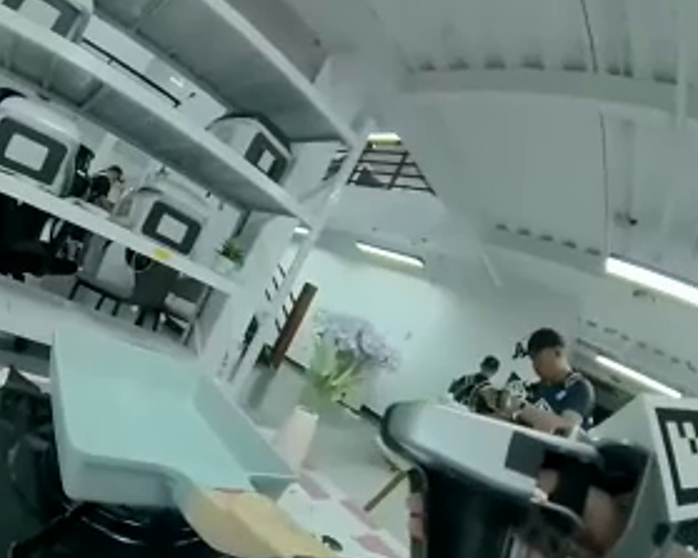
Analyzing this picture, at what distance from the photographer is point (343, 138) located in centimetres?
172.3

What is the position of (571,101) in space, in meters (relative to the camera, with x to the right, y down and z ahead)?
(1.190, -0.988, 1.936)

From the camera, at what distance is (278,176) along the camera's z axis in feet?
5.366

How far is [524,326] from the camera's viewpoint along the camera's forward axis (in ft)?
14.812

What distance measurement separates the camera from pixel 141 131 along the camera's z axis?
1355mm

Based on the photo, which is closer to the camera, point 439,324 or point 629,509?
point 629,509

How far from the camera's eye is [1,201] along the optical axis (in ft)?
4.237

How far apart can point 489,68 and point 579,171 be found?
1.007 m

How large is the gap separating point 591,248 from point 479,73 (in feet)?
6.767

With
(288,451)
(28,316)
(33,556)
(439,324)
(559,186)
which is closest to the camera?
(33,556)

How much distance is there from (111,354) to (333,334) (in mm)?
321

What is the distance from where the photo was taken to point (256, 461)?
25.6cm

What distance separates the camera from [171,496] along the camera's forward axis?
0.164 metres

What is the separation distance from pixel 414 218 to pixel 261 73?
3565 millimetres

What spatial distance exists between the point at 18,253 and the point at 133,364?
1.717m

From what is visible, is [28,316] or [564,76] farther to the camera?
[564,76]

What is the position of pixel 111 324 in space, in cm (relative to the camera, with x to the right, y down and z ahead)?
(-104.8, 16.0, 147.1)

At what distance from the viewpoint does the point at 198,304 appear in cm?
191.5

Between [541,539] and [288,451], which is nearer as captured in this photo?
[541,539]

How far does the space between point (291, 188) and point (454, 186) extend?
188.1 cm

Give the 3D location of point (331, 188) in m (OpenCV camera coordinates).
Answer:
(-0.072, -0.397, 1.697)

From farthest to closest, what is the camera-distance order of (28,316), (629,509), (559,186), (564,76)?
(559,186)
(564,76)
(28,316)
(629,509)

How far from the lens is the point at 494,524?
160 millimetres
